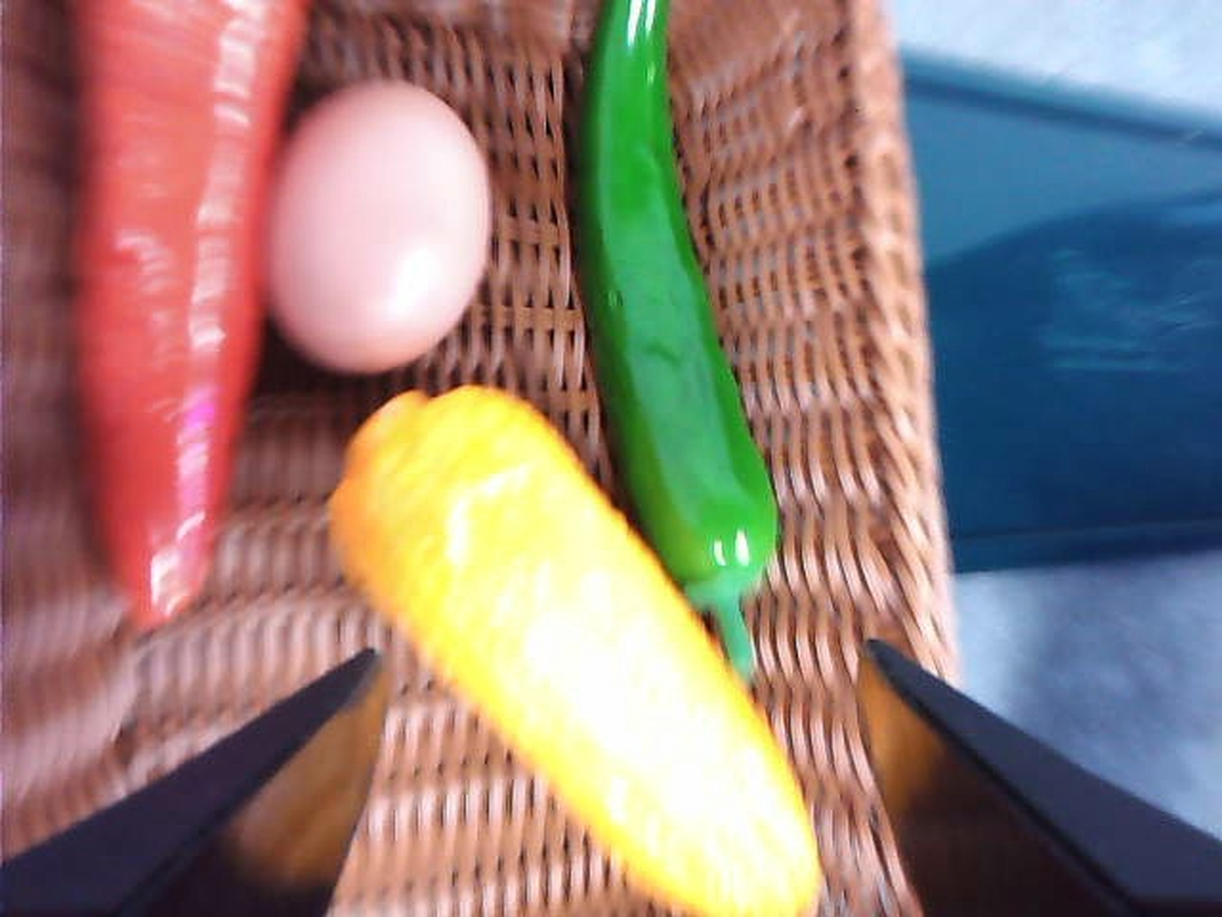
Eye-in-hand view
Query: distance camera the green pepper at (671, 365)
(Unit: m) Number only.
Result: 0.192
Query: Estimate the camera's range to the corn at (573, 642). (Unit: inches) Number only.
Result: 6.3
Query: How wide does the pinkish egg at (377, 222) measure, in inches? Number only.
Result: 1.6
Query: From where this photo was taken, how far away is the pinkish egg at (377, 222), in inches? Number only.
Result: 6.4
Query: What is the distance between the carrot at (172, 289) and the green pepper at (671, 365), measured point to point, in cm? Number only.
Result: 9.8
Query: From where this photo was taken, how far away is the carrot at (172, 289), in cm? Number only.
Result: 15.4
